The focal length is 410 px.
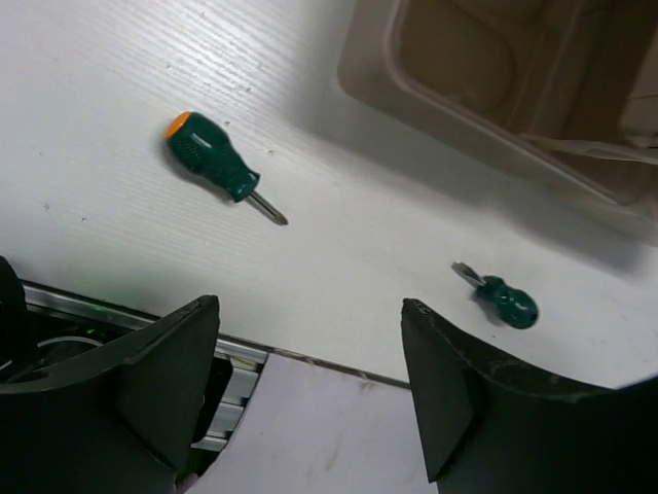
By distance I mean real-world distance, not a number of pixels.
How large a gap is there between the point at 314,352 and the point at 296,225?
10.4cm

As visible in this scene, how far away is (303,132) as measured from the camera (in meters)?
0.277

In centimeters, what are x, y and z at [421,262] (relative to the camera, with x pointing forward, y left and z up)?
(33.9, -8.4, -1.0)

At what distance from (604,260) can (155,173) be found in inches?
17.46

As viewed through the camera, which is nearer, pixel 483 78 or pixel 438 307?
pixel 483 78

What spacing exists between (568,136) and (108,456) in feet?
1.248

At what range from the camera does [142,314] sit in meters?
0.268

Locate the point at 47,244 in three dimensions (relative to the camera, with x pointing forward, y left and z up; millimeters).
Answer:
(238, 163, 4)

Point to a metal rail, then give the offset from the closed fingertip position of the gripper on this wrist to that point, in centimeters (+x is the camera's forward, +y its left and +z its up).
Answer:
(93, 314), offset (10.6, 14.0, -2.4)

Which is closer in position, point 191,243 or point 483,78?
point 191,243

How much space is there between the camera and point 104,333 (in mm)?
254

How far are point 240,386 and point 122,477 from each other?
0.749 feet

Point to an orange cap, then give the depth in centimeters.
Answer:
[178, 125], 22.5 centimeters

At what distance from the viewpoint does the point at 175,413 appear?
0.109 metres

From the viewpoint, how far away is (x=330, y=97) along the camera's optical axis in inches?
10.93

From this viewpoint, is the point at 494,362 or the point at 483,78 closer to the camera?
the point at 494,362

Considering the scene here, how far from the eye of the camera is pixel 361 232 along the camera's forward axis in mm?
312

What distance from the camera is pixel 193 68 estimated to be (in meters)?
0.243

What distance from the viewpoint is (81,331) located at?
246mm
